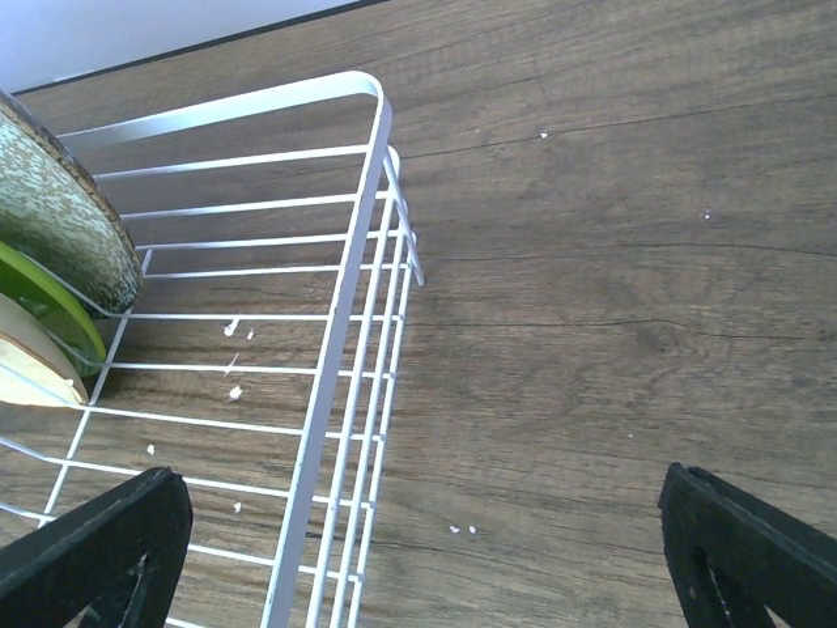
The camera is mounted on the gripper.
Input: If one sentence says the large grey speckled plate located at (59, 221) is not left of centre and another says the large grey speckled plate located at (59, 221) is not right of centre, which sentence is wrong, the second or the first?
Output: the first
Input: If you were moving the lime green plate located at (24, 281) instead, would you move it left or right, as the camera sees it, to put it dead centre?
Output: right
